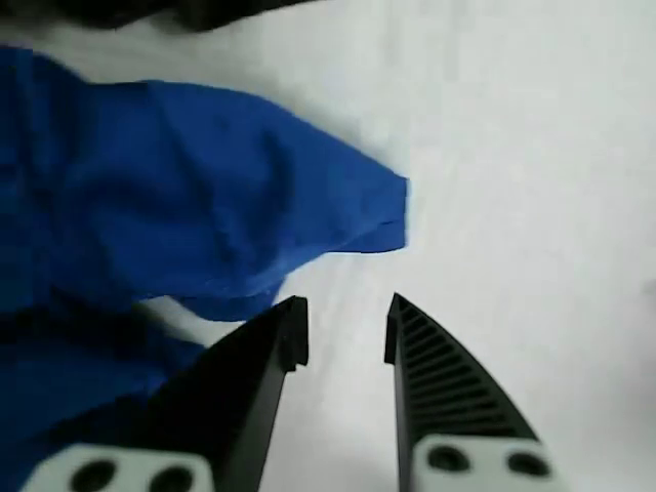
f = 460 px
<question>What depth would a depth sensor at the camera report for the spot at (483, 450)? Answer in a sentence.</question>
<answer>It's roughly 7.6 cm from the lens.</answer>
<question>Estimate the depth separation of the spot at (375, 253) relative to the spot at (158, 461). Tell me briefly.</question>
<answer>Something like 10.5 cm.</answer>
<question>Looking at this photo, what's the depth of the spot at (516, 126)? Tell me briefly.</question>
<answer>15.6 cm.</answer>
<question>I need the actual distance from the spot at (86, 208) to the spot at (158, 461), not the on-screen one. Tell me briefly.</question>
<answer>approx 7.8 cm</answer>
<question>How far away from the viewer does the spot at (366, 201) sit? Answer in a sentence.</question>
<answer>Its depth is about 14.2 cm.</answer>
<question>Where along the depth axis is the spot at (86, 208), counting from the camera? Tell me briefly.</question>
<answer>12.5 cm, roughly.</answer>
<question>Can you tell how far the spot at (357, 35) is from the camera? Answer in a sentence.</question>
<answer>The spot at (357, 35) sits about 14.2 cm away.</answer>
